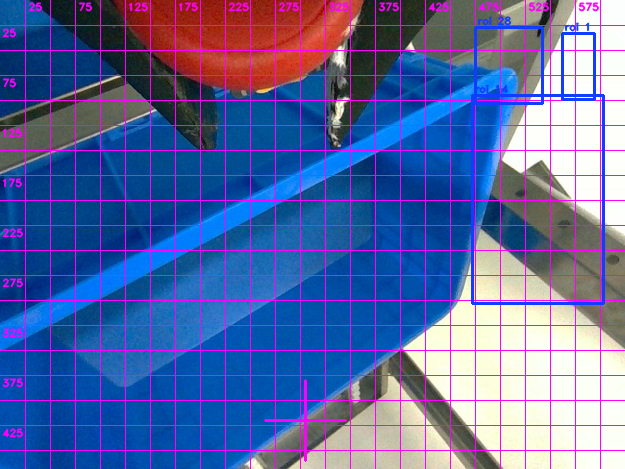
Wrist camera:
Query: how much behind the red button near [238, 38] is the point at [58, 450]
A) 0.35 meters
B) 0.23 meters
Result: B)
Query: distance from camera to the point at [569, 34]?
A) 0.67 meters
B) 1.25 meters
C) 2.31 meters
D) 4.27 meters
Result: A)
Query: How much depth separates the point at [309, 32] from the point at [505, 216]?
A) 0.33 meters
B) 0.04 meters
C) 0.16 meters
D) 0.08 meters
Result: A)
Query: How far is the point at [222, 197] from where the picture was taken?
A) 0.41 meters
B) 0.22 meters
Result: B)
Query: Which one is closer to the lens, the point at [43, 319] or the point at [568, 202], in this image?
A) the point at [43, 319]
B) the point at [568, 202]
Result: A)
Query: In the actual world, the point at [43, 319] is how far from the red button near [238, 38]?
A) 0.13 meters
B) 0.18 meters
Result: B)
